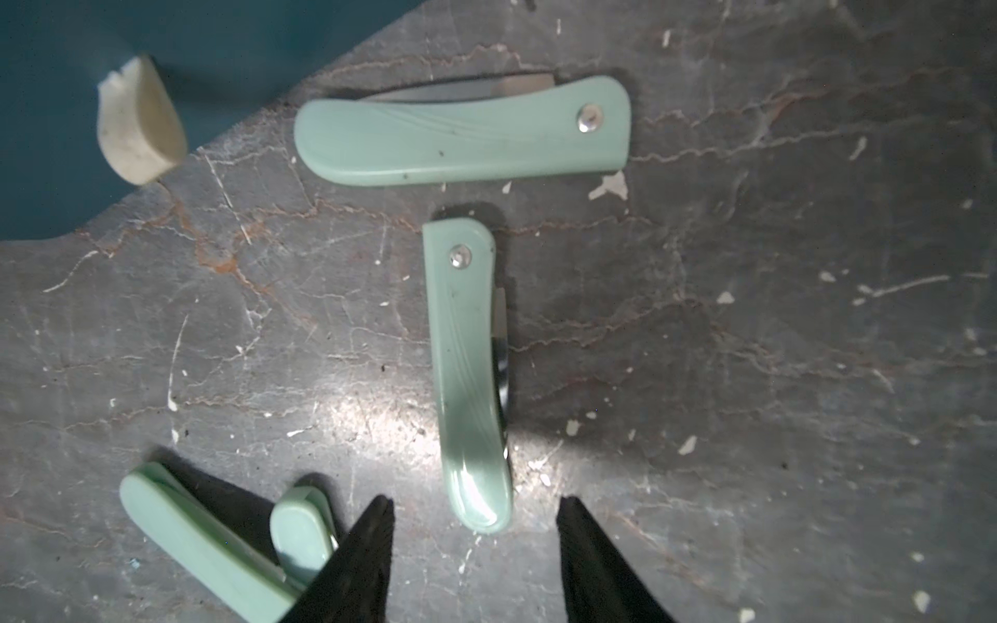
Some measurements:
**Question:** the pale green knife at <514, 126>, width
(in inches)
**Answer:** Around 1.1 in, I'd say.

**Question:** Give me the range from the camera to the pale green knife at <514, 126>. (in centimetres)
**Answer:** Depth: 9.6 cm.

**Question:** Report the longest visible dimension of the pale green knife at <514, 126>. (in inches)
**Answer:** Roughly 3.8 in.

